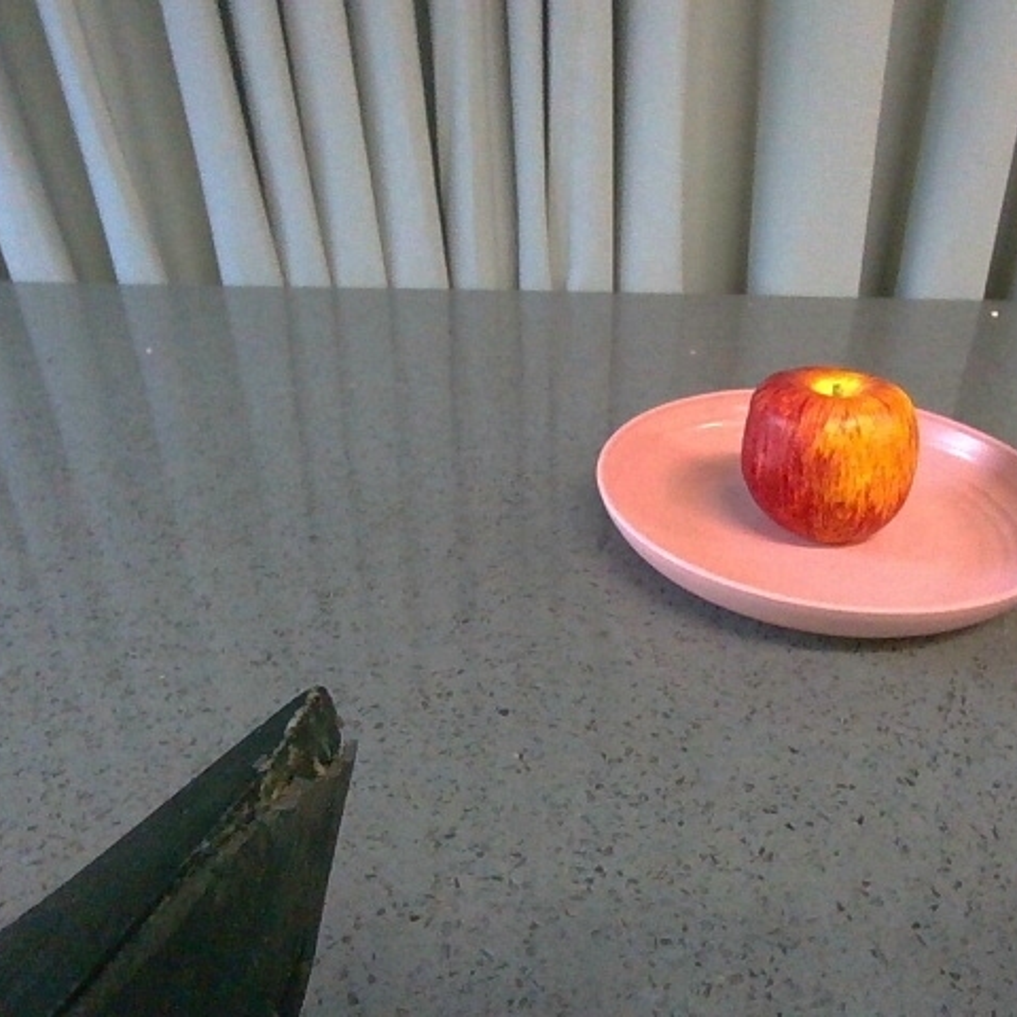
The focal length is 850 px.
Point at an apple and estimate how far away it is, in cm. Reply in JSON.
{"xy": [831, 454], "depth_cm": 31.8}
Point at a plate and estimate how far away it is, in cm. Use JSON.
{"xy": [668, 496], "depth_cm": 37.9}
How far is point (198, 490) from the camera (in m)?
0.396
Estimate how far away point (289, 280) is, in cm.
71.5
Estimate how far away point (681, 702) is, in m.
0.274
